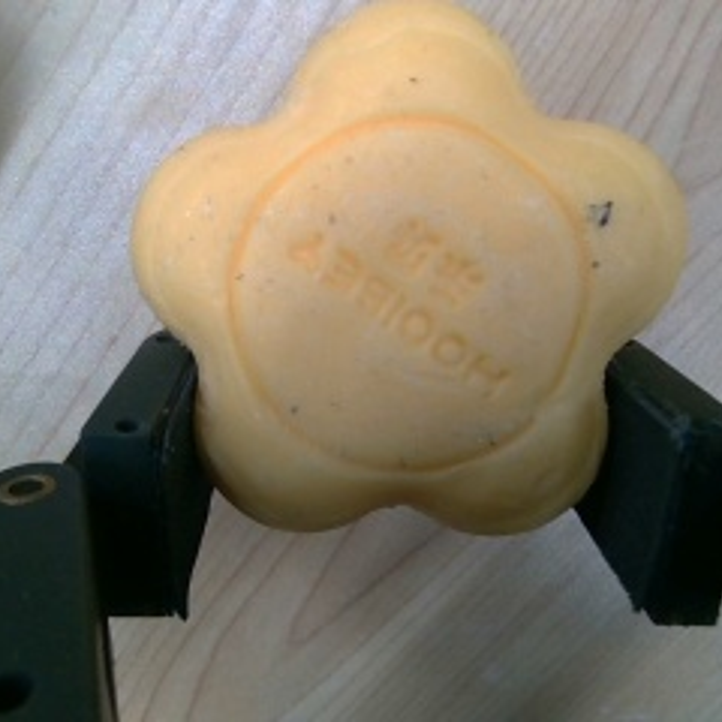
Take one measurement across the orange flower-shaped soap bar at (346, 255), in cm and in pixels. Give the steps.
True span ≈ 5.5 cm
Endpoints: (199, 143), (601, 449)
Span in the image = √((601 − 199)² + (449 − 143)²) = 505 px
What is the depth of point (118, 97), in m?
0.11
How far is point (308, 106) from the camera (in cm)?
6.3
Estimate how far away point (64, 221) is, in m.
0.11
